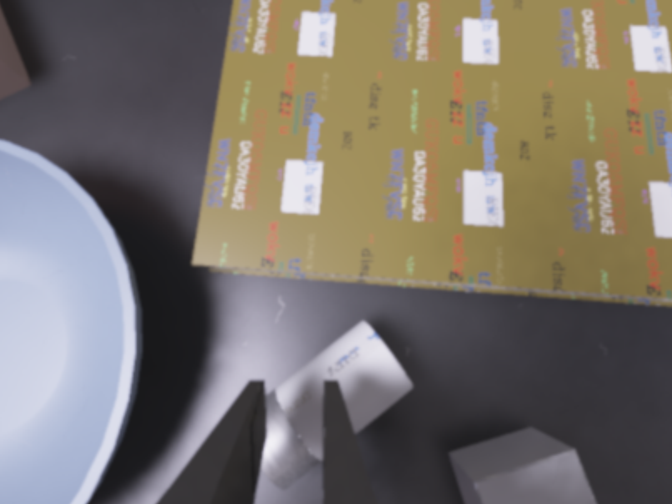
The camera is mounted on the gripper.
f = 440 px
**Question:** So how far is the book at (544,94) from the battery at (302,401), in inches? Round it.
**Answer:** The distance is about 5 inches.

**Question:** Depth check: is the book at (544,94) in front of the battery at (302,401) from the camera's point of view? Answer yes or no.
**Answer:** no

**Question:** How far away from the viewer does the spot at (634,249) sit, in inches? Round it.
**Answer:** About 6 inches from the camera.

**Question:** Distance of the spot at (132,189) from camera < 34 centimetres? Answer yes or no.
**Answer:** yes

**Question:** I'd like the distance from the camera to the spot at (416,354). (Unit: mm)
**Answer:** Estimated at 161 millimetres.

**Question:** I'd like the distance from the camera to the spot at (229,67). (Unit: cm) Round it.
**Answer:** Somewhere near 16 centimetres.

